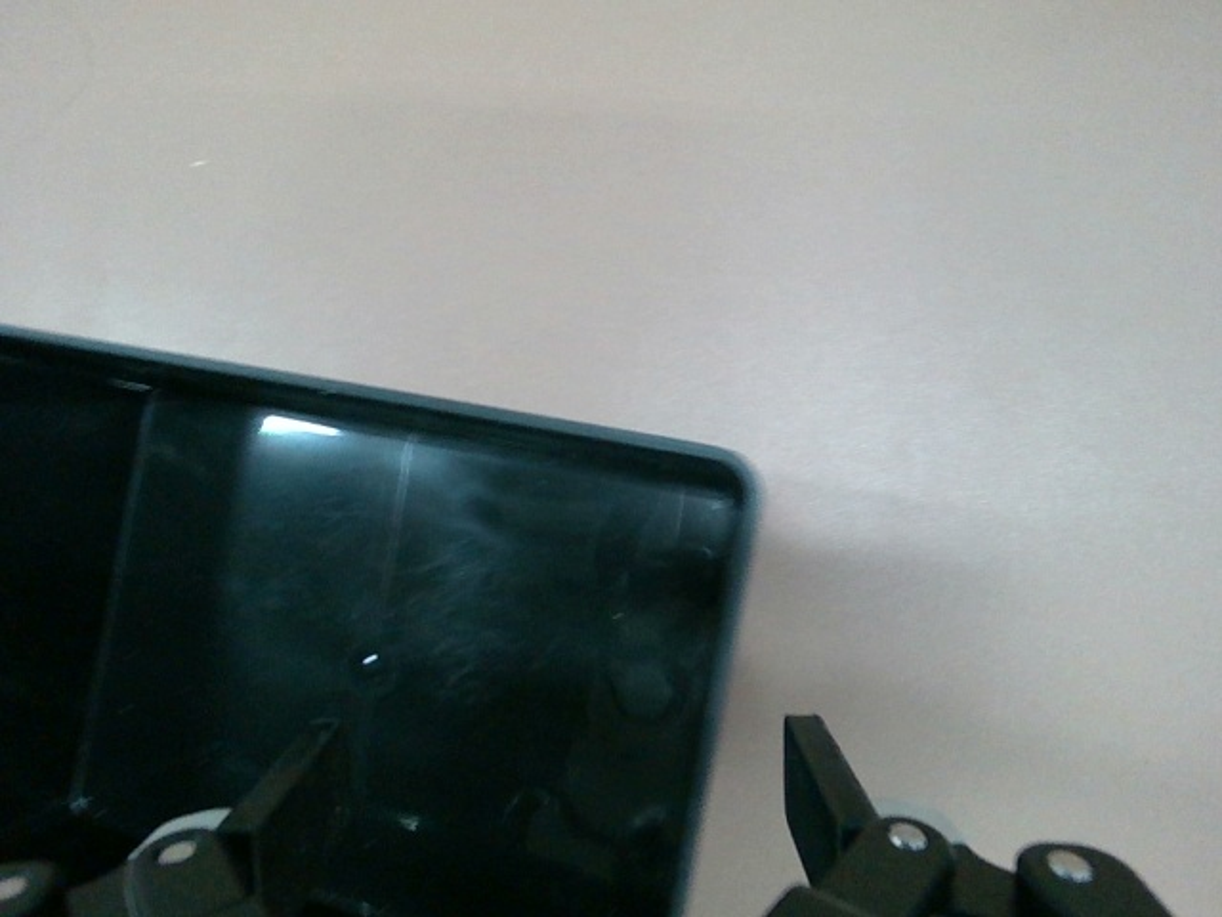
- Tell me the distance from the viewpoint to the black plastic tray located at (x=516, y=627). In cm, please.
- Approximately 32.5 centimetres.
